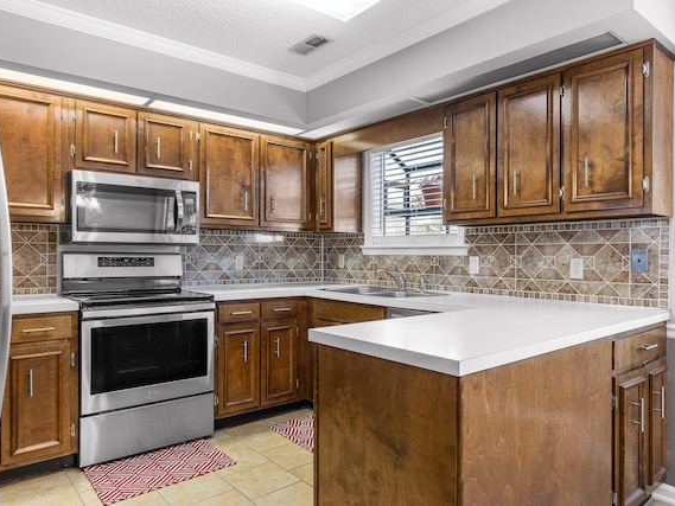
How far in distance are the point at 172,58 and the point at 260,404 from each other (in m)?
2.39

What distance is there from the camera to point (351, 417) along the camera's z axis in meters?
1.50

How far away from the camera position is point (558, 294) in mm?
2785

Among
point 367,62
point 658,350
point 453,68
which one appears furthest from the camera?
point 367,62

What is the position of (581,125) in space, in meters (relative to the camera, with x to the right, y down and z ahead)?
(1.21, -0.63, 2.36)

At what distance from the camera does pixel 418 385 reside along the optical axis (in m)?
1.30

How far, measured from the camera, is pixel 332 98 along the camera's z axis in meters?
3.58

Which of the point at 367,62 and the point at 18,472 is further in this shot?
the point at 367,62

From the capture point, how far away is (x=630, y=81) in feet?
7.24

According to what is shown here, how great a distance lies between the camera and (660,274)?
7.84ft

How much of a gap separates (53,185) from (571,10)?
2.89 metres

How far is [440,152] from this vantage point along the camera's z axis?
11.4 ft

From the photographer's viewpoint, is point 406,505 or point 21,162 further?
point 21,162

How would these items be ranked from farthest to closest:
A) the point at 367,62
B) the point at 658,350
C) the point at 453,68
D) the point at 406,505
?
the point at 367,62
the point at 453,68
the point at 658,350
the point at 406,505

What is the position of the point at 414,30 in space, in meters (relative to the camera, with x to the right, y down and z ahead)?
(0.46, -1.33, 2.87)

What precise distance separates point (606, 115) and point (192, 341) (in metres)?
2.61

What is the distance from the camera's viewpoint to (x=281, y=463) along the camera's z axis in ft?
8.86

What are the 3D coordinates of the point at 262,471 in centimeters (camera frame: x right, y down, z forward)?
(-40, 118, 262)

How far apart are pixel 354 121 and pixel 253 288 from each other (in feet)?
4.78

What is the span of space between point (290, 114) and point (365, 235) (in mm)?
1157

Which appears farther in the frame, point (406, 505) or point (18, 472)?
point (18, 472)

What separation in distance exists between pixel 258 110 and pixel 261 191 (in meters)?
0.60

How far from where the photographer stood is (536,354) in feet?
4.78
